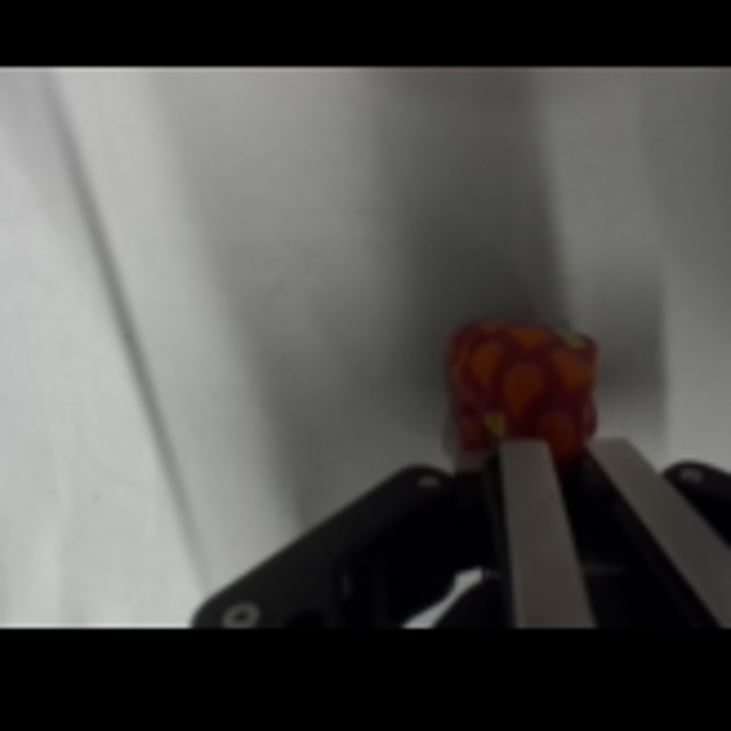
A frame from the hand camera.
Operator: Give me the range from the camera to the red ball located at column 519, row 381. I need it in cm. Roughly is fine.
Robot: 13
Operator: Checking: how far is point column 113, row 456 from my camera right now, in cm? Roughly is fine.
Robot: 20
Operator: Point column 394, row 198 and point column 702, row 501: which is further from the camera?
Robot: point column 394, row 198
Operator: How far from the camera would you say point column 434, row 251 is, in cm? Roughly is fine.
Robot: 17
Operator: Find the distance between point column 434, row 251 and the red ball located at column 519, row 381. I need it in cm. Roughly is fine.
Robot: 6
Operator: what is distance of point column 439, row 336 to the camera
I need it in cm. Roughly is fine.
Robot: 18
Operator: Say the depth of point column 456, row 176. I need it in cm. Roughly is fine.
Robot: 16
Operator: So how far away from us is point column 345, row 202 in this picture, in cm? Roughly is fine.
Robot: 17
